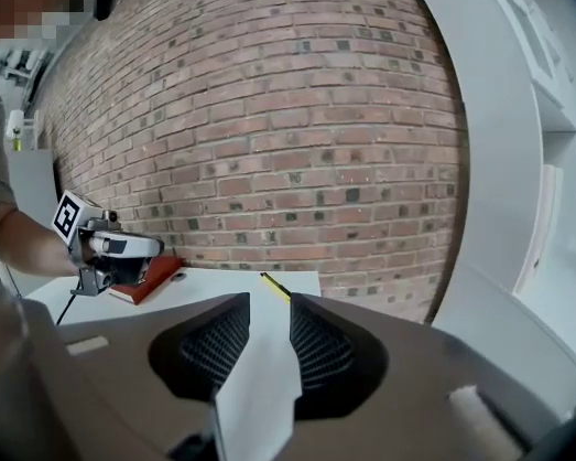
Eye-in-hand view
I need to know: is the spot at pixel (x=259, y=370) nearer the camera than the spot at pixel (x=248, y=283) is?
Answer: yes
If I'm looking through this camera, how far away is the knife at (x=273, y=285)? Use inches.
Answer: 19.0
Which one is deeper in the image, the spot at pixel (x=395, y=275) or the spot at pixel (x=366, y=182)?
Answer: spot at pixel (x=395, y=275)
Depth to the spot at pixel (x=356, y=171), please. Use inches.
Answer: 17.8
i need the depth for the spot at pixel (x=373, y=283)
Use inches.
Answer: 22.9
I'm wondering how far the spot at pixel (x=356, y=171) is from the knife at (x=273, y=285). Use inches.
Answer: 16.1
I want to know how far the spot at pixel (x=395, y=275) is from the spot at pixel (x=416, y=205). Use inches.
Answer: 10.3
What's the depth of the spot at pixel (x=416, y=205) in this frame? Use inches.
Answer: 18.6
